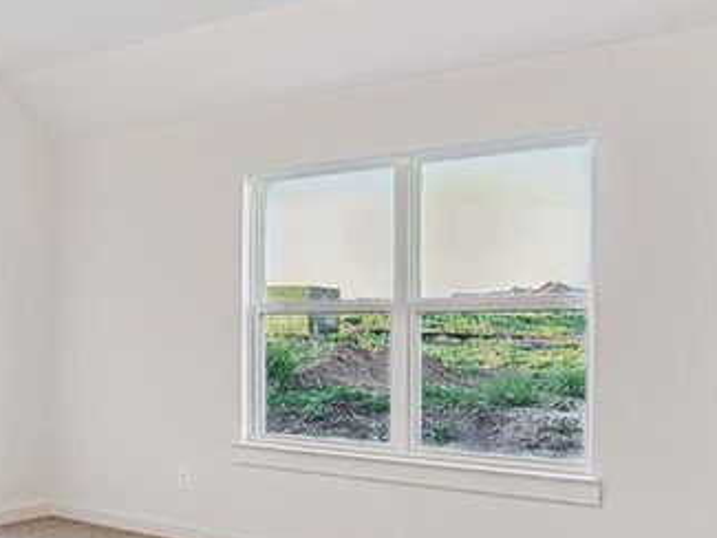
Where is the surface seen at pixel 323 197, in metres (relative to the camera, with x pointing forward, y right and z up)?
(5.14, -0.20, 0.35)

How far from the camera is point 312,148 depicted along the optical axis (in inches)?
199

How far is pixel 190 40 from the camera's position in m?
4.83

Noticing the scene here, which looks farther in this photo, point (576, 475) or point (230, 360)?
point (230, 360)

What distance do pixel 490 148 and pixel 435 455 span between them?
1.39 metres

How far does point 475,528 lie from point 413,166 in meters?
1.66

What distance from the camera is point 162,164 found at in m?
5.49

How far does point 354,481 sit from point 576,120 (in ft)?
6.18

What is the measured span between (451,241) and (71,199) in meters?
2.36

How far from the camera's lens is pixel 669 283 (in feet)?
13.7

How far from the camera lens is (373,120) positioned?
4888mm

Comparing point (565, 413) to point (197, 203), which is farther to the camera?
point (197, 203)

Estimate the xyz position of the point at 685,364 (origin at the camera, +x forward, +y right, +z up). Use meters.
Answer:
(4.14, 1.19, -0.38)

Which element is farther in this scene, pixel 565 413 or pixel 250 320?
pixel 250 320

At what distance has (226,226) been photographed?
528 centimetres

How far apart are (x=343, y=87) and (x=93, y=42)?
126cm

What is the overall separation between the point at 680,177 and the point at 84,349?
3249 mm

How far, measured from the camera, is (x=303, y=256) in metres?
5.17

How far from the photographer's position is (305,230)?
5179 mm

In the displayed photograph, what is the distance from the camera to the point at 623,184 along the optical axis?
4.29m

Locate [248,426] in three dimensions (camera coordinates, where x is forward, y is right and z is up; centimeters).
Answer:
(520, -59, -83)
